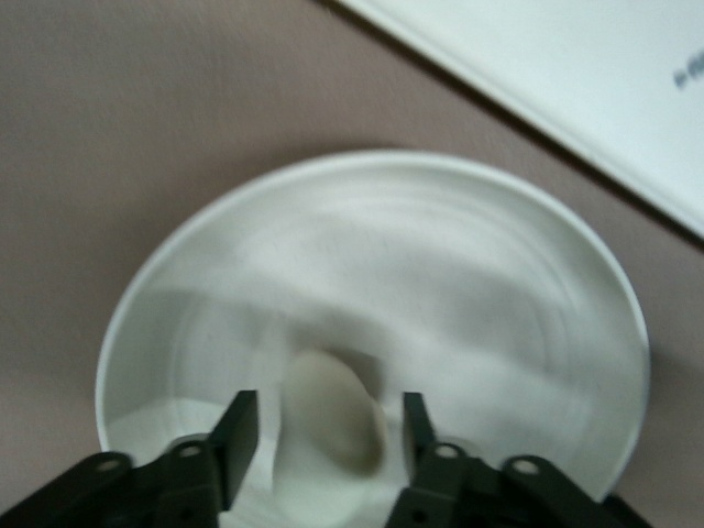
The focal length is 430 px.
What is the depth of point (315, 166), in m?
0.141
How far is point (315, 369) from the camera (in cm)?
16.3
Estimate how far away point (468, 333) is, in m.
0.173
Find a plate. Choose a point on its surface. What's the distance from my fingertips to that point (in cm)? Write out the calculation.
Where the fingertips would meet: pixel (328, 429), depth ≈ 16.4 cm
Plate: pixel (448, 279), depth ≈ 16.3 cm
Ahead = object depth − fingertip depth = 16.3 − 16.4 = -0.1 cm
Right of the fingertips ≈ 4.6 cm
Down from the fingertips ≈ -5.8 cm
Straight-line distance = √(ahead² + right² + down²) = √((-0.1)² + 4.6² + (-5.8)²) = 7.4 cm
